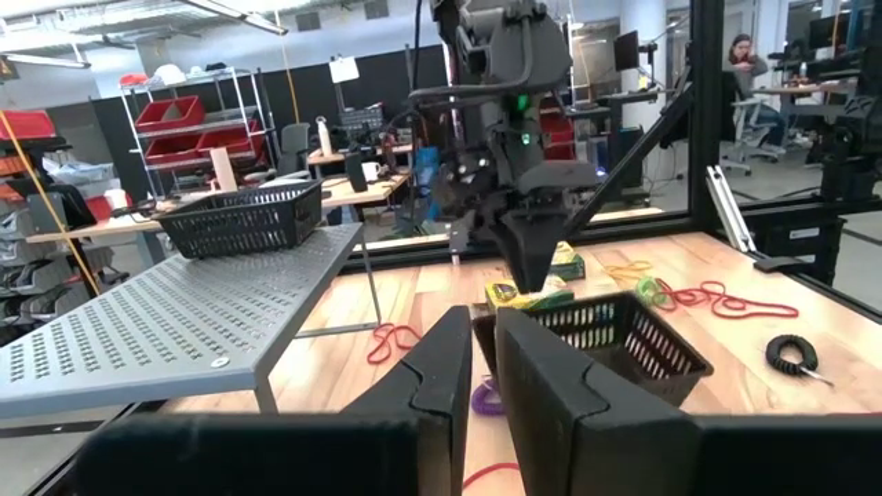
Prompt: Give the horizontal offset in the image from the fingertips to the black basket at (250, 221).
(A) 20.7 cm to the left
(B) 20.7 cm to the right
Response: A

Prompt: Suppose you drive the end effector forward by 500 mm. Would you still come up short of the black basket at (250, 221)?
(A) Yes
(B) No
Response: B

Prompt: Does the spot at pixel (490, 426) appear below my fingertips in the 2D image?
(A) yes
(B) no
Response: A

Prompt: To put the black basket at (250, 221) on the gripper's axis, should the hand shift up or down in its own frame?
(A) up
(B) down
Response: B

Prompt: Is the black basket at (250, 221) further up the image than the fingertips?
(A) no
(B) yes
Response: B

